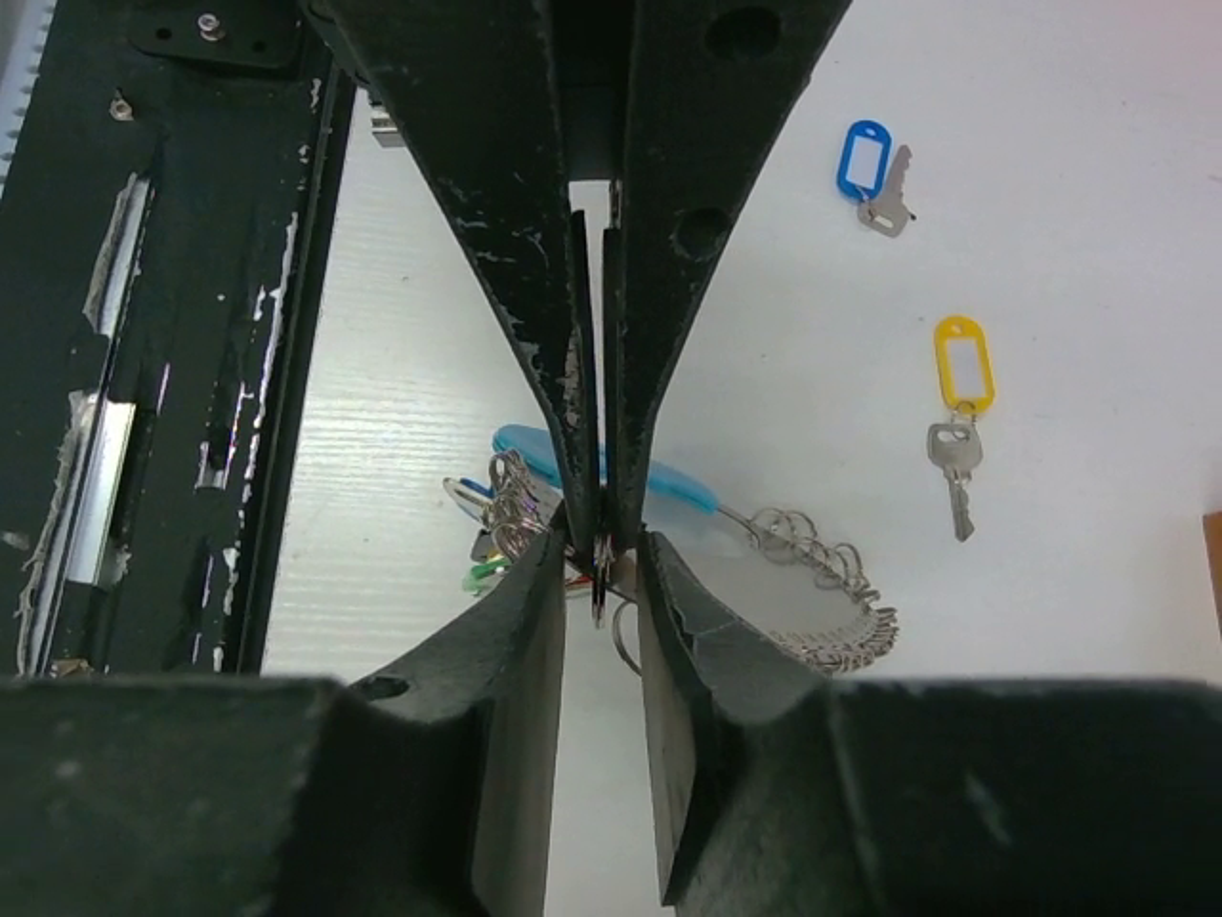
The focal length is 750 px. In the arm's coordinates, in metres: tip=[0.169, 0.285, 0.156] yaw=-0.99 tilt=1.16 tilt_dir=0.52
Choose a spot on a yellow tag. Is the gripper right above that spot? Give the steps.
Yellow tag: at (961, 348)
Going straight down, the gripper lands at: (599, 547)
Gap right in the picture ≈ 0.187 m
Gap up in the picture ≈ 0.117 m
Picture right, in the arm's axes = (cos(yaw), sin(yaw)) = (cos(-0.99), sin(-0.99)) = (0.549, -0.836)
Picture up, in the arm's axes = (-sin(yaw), cos(yaw)) = (0.836, 0.549)
Move = gap right * picture right + gap up * picture up = 0.187 * (0.549, -0.836) + 0.117 * (0.836, 0.549) = (0.200, -0.092) m
Target = tip + move = (0.169, 0.285) + (0.200, -0.092) = (0.369, 0.193) m
Distance to move = sqrt(0.200^2 + (-0.092)^2) = 0.220 m
Lined up (within 0.02 m)? 0.220 >= 0.02, so no
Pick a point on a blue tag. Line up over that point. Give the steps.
Blue tag: at (867, 144)
Going straight down, the gripper lands at: (599, 547)
Gap right in the picture ≈ 0.151 m
Gap up in the picture ≈ 0.223 m
Picture right, in the arm's axes = (cos(yaw), sin(yaw)) = (cos(-0.99), sin(-0.99)) = (0.549, -0.836)
Picture up, in the arm's axes = (-sin(yaw), cos(yaw)) = (0.836, 0.549)
Move = gap right * picture right + gap up * picture up = 0.151 * (0.549, -0.836) + 0.223 * (0.836, 0.549) = (0.269, -0.004) m
Target = tip + move = (0.169, 0.285) + (0.269, -0.004) = (0.438, 0.281) m
Distance to move = sqrt(0.269^2 + (-0.004)^2) = 0.269 m
Lined up before moving (within 0.02 m)? 0.269 >= 0.02, so no
